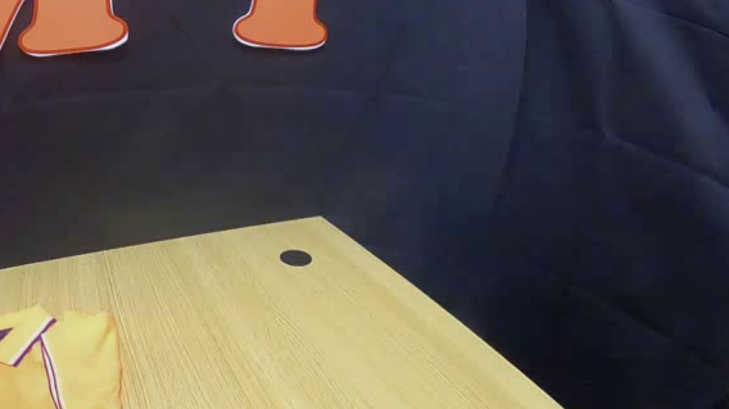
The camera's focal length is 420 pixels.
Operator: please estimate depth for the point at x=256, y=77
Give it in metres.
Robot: 0.579 metres
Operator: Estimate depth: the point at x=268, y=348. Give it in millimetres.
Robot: 435 millimetres
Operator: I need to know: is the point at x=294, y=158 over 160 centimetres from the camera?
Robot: no
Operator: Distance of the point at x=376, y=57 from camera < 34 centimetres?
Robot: no
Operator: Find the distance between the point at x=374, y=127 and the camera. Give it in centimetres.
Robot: 75.7 centimetres
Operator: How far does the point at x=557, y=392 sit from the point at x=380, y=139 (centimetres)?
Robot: 72.1 centimetres
